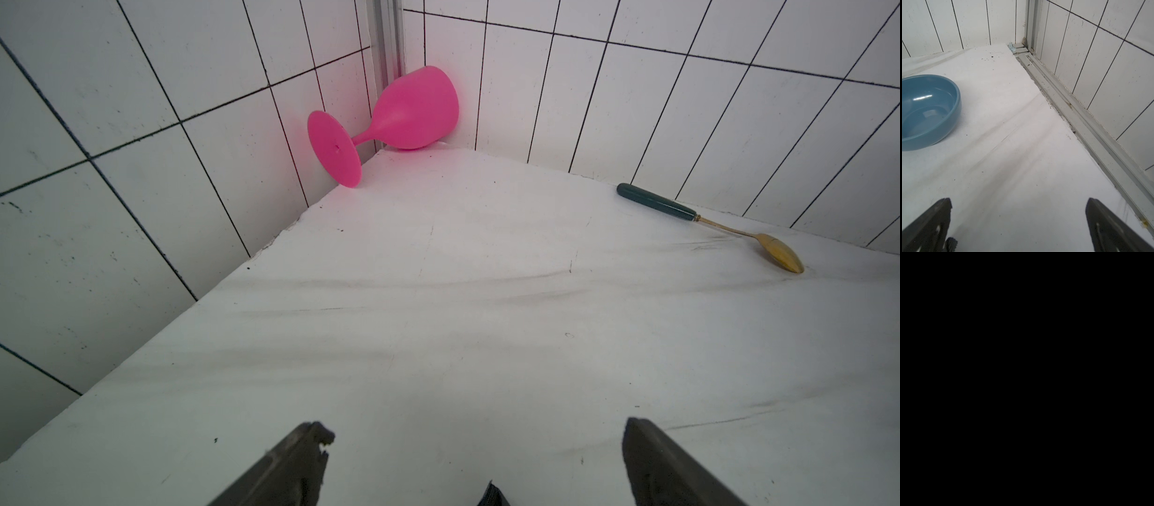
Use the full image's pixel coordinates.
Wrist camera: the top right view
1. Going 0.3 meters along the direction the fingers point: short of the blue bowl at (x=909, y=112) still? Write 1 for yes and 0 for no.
0
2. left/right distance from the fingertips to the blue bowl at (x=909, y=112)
0.171 meters left.
